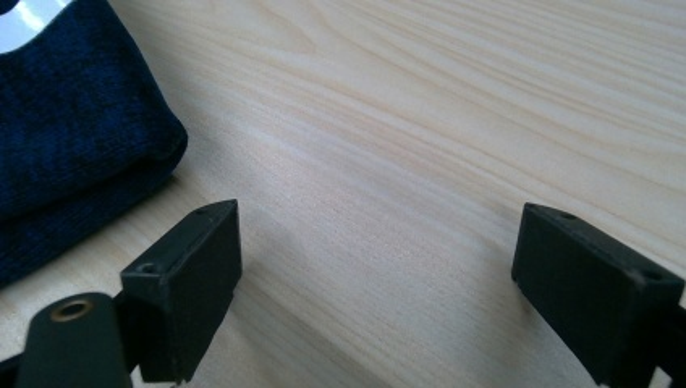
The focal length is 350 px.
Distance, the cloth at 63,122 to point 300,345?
~0.110 m.
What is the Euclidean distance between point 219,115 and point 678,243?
~0.161 m.
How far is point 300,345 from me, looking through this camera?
~0.096 m.
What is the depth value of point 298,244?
~0.110 m.
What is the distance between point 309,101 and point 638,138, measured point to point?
~0.123 m.
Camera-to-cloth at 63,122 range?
~0.121 m.
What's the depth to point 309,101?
~0.137 m.
